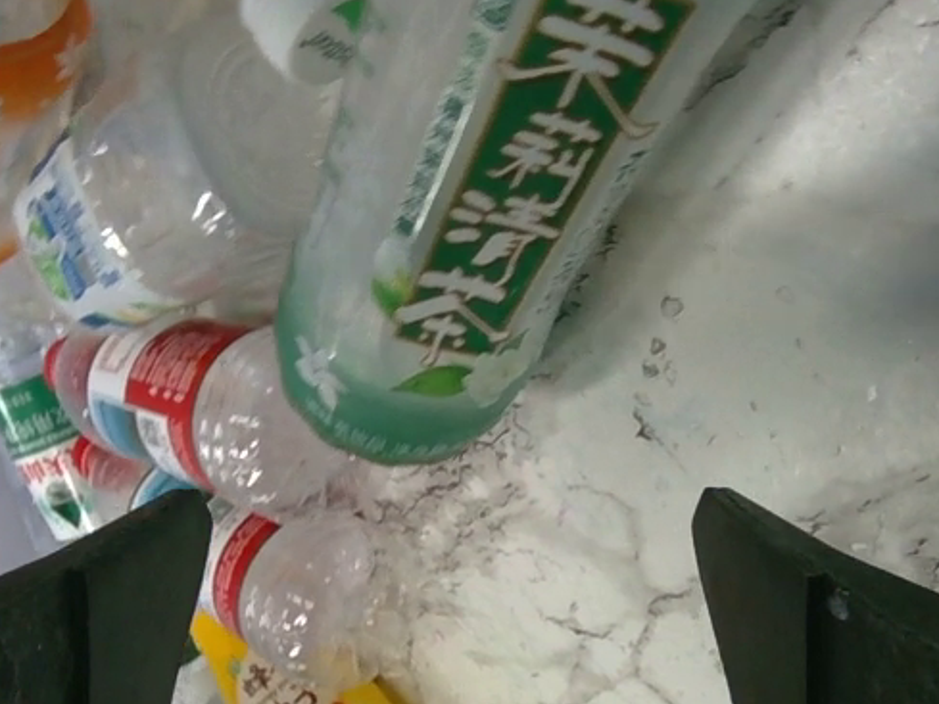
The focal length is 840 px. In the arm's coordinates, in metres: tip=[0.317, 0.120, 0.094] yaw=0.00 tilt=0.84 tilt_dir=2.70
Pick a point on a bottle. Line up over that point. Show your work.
Bottle: at (542, 37)
Where the gripper would land: (690, 355)
Offset right in the picture: about 0.001 m
Offset up in the picture: about 0.076 m
Picture right, in the arm's axes = (cos(yaw), sin(yaw)) = (cos(0.00), sin(0.00)) = (1.000, 0.000)
Picture up, in the arm's axes = (-sin(yaw), cos(yaw)) = (0.000, 1.000)
Move = offset right * picture right + offset up * picture up = 0.001 * (1.000, 0.000) + 0.076 * (0.000, 1.000) = (0.001, 0.076) m
Goal = tip + move = (0.317, 0.120) + (0.001, 0.076) = (0.318, 0.196) m
Length of the move = sqrt(0.001^2 + 0.076^2) = 0.076 m
Lined up before the move (within 0.02 m)? 0.076 >= 0.02, so no
